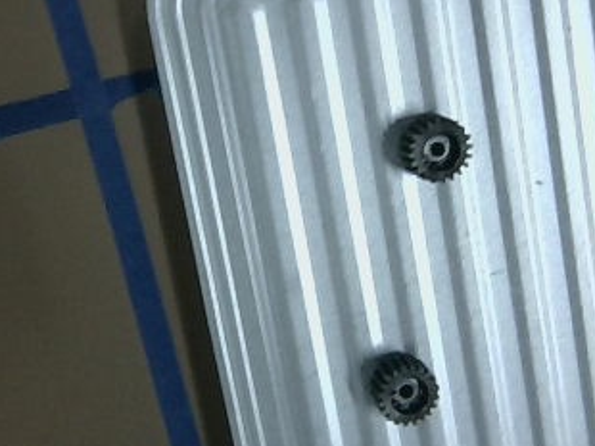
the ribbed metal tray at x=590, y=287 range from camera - 12 inches
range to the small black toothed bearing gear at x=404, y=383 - 12 inches
